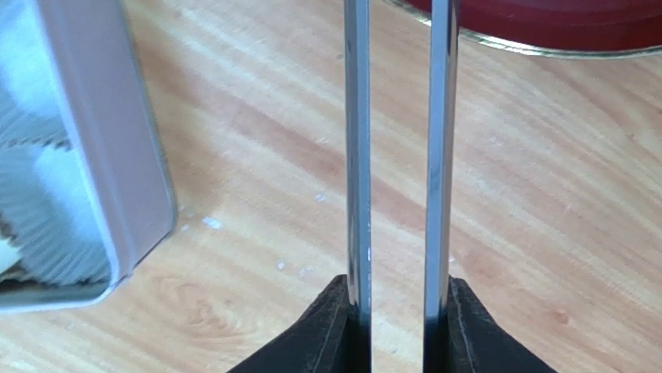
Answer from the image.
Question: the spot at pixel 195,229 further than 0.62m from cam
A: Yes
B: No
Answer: B: No

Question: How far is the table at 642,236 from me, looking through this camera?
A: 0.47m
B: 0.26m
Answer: B: 0.26m

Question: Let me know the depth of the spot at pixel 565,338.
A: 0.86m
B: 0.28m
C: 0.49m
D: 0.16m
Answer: B: 0.28m

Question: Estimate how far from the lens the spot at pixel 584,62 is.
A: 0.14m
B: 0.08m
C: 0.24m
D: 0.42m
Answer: C: 0.24m

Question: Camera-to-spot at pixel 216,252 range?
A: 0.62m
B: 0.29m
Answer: B: 0.29m

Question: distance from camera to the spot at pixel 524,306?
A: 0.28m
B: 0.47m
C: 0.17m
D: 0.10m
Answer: A: 0.28m

